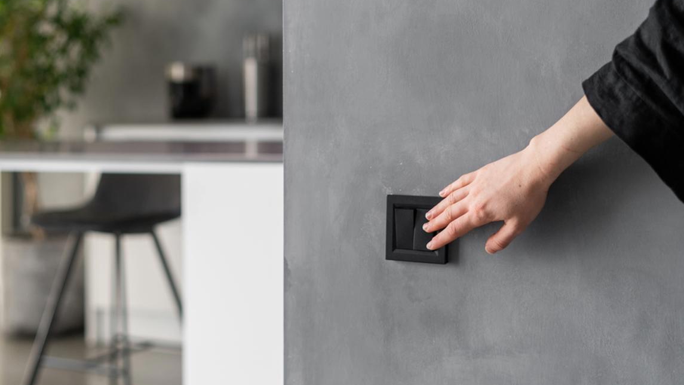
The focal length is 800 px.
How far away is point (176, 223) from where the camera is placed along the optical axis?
11.5ft

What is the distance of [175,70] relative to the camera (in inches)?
169

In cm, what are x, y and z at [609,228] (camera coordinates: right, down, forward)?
(29, 4, 88)

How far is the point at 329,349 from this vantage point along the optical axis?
3.38ft

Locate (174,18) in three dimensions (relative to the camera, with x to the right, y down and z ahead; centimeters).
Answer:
(-96, -99, 458)

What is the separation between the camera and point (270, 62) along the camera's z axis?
4375 mm

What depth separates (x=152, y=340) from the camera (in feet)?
11.8

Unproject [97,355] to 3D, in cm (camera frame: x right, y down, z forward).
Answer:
(-106, 71, 348)

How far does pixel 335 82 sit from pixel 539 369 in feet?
1.38

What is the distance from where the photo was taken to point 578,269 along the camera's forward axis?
0.90m

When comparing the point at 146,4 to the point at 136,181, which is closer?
the point at 136,181

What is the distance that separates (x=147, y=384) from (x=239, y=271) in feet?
5.97

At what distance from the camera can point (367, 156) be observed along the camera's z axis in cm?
99

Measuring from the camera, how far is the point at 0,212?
15.2 ft

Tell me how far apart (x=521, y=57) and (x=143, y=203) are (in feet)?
7.05

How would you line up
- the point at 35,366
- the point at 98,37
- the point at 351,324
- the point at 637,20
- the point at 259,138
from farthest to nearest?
the point at 98,37
the point at 259,138
the point at 35,366
the point at 351,324
the point at 637,20

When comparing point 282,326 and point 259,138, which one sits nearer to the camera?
point 282,326

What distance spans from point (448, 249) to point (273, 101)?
3401 millimetres

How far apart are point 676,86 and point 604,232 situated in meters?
0.20

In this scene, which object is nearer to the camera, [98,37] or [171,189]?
[171,189]

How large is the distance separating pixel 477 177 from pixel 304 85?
264 millimetres

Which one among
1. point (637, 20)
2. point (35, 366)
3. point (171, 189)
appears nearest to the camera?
point (637, 20)

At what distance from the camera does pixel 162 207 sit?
282cm
